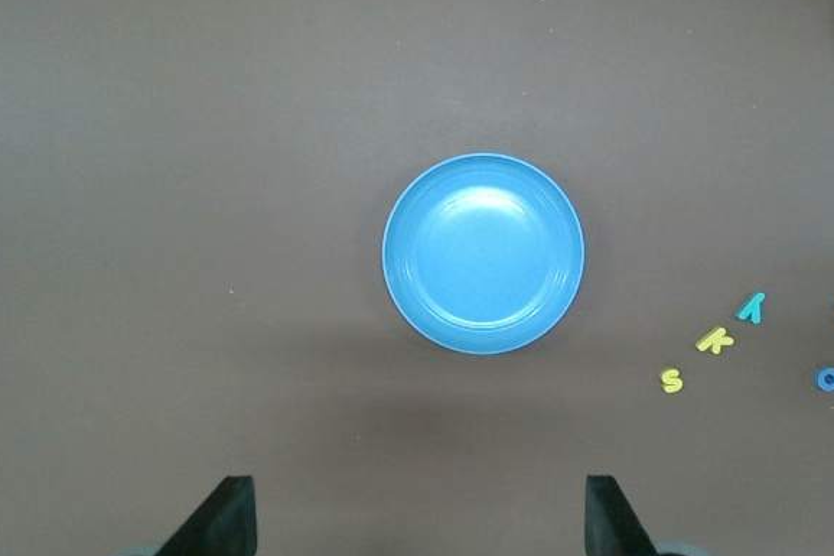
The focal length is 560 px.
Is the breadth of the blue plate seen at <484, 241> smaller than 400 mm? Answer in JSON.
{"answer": true}
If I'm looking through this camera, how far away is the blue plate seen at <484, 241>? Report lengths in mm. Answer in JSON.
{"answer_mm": 564}
